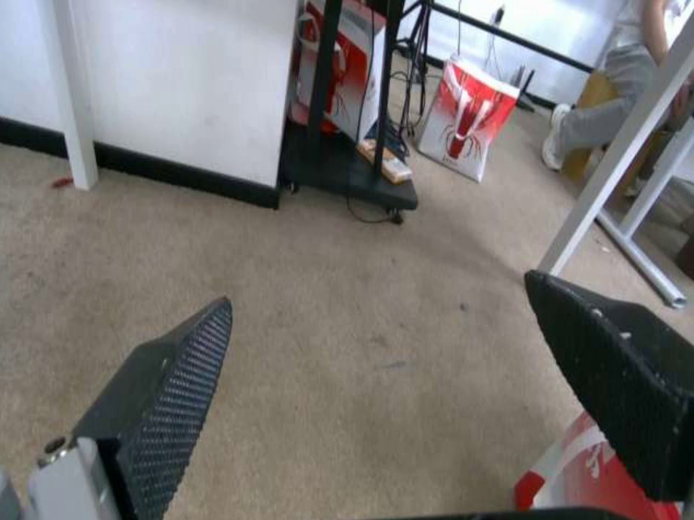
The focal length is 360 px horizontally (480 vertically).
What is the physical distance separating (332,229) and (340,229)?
0.85 inches

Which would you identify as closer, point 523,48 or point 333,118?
point 333,118

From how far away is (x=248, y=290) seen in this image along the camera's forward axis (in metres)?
0.719

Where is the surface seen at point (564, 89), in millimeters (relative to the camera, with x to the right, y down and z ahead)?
(1778, -1044, 2851)

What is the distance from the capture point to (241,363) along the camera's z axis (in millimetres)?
610

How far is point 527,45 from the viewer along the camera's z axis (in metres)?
2.520

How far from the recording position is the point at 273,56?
75.9 centimetres

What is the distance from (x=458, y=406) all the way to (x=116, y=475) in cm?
69.6

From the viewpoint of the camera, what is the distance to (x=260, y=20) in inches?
28.52

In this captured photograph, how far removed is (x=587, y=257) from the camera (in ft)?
4.275

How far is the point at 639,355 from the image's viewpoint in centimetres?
7.2

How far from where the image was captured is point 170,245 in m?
0.742

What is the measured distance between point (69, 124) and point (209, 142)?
10.63 inches

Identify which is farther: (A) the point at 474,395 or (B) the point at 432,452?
(A) the point at 474,395

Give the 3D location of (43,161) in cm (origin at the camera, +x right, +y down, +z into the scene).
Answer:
(-69.1, -16.9, 79.5)

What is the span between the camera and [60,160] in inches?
31.96

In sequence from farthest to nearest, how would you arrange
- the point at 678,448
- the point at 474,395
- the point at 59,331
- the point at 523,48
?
the point at 523,48
the point at 474,395
the point at 59,331
the point at 678,448

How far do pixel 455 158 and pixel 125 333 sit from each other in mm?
1231

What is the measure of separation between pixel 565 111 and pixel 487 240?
105.6cm

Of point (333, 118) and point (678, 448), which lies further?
point (333, 118)

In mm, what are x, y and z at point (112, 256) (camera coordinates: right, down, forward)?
(-455, -4, 679)

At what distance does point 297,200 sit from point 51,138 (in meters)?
0.578

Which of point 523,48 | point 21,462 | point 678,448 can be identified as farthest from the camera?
point 523,48
